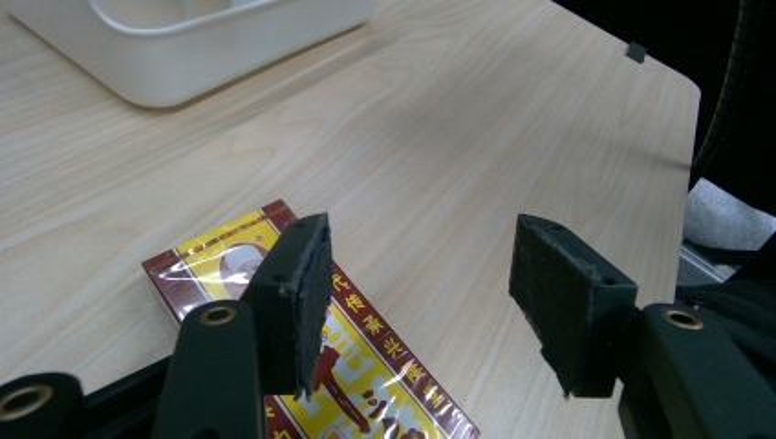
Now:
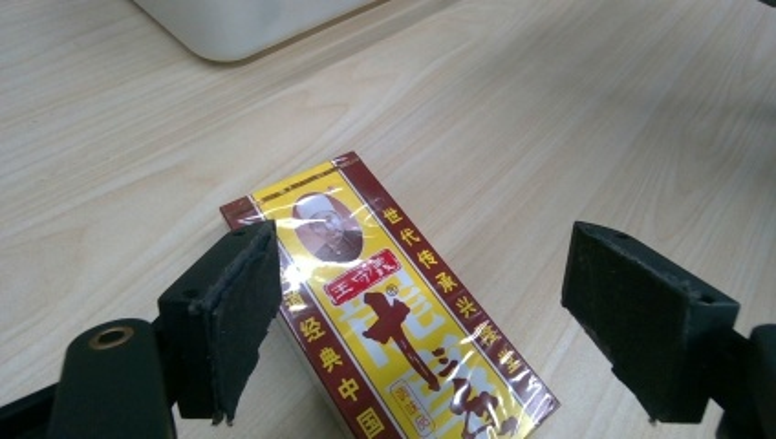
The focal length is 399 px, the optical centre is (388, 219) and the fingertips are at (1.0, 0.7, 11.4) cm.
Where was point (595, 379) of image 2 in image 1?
[512, 402]
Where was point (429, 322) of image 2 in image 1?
[358, 366]
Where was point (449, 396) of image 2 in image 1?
[379, 436]
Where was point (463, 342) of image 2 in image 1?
[391, 383]
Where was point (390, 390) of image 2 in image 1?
[322, 437]
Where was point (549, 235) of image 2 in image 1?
[468, 269]
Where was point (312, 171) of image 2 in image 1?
[240, 220]
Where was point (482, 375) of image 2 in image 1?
[409, 413]
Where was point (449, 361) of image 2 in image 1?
[378, 402]
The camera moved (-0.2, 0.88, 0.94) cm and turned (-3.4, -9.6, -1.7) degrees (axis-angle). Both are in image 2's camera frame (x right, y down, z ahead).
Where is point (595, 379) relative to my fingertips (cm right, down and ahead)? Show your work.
Same point in image 1: (512, 402)
Lens distortion: small, but the parallax is too slight for a reliable depth
Estimated depth ~ 15.6 cm
Right of the camera = (x - centre x) * depth / focal length = (595 - 388) * 15.6 / 399 = 8.1 cm
Down from the camera = (y - centre y) * depth / focal length = (379 - 219) * 15.6 / 399 = 6.3 cm
Offset = (right, down, depth) - fingertips = (8.1, 6.3, 15.6) - (1.0, 0.7, 11.4) = (7.1, 5.6, 4.2) cm
Would closing now pinch that exact spot? no
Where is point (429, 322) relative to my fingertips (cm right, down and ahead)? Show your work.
Same point in image 1: (358, 366)
Lens distortion: small
Corrected for the turn = (358, 366) rotated by (3.4, 9.6, 1.7) degrees = (421, 340)
Parallax in y = 340 - 322 = 18 px
Pixels from centre = 340 - 219 = 121 px
Depth = (focal length * move down - pixels from centre * move ahead) / parallax = (399 * 0.88 - 121 * 0.94) / 18 = (351.12 - 113.74) / 18 = 237.38 / 18 = 13.2 cm
Right of the camera = (x - centre x) * depth / focal length = (429 - 388) * 13.2 / 399 = 1.4 cm
Down from the camera = (y - centre y) * depth / focal length = (322 - 219) * 13.2 / 399 = 3.4 cm
Offset = (right, down, depth) - fingertips = (1.4, 3.4, 13.2) - (1.0, 0.7, 11.4) = (0.4, 2.7, 1.8) cm
Would closing now pinch that exact spot? no
